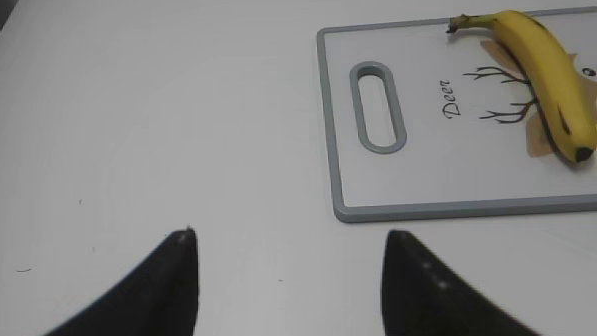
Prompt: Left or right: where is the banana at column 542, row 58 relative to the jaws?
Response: Right

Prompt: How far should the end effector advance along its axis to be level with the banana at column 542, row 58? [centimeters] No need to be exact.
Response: 32 centimeters

